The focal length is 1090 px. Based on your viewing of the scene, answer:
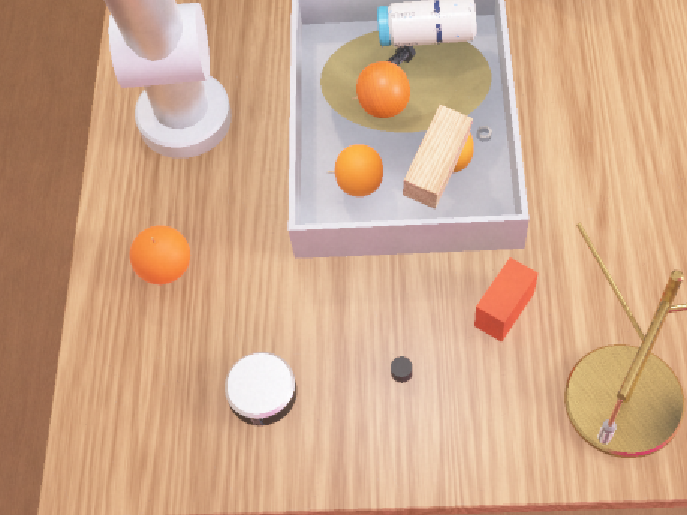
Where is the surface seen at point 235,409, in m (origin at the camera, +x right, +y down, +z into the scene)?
(-0.128, 0.180, 1.301)

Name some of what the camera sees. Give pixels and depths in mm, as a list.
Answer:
- block (505, 300): 1316 mm
- plate (428, 77): 1526 mm

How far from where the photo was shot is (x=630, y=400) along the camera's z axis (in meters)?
1.290

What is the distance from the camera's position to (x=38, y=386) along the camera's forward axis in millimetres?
2399

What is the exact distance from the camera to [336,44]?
5.220 ft

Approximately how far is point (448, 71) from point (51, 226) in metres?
1.363

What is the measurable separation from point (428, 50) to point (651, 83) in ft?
1.046

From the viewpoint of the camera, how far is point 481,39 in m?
1.577

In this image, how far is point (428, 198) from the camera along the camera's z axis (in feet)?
4.470

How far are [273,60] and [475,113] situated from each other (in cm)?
30.8

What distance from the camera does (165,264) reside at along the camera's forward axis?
4.498 ft

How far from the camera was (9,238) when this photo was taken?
101.74 inches

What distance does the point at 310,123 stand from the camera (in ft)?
5.008

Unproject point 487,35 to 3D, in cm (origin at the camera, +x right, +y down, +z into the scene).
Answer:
(21.0, -32.4, 158.0)

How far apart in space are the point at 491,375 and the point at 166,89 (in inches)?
21.83
